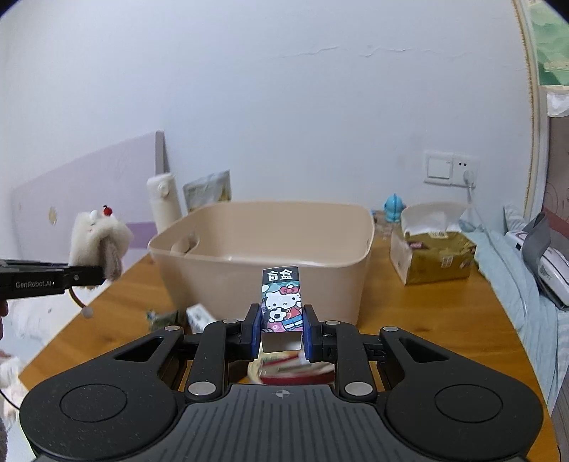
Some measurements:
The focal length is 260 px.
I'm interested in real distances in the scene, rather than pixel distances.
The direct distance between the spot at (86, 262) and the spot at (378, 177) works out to 69.7 cm.
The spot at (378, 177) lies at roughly 68.6 cm from the camera.
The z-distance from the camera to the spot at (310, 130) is 67.1 cm.
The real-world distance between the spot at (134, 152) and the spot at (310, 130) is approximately 57.9 cm.
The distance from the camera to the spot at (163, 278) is 34.6 cm.
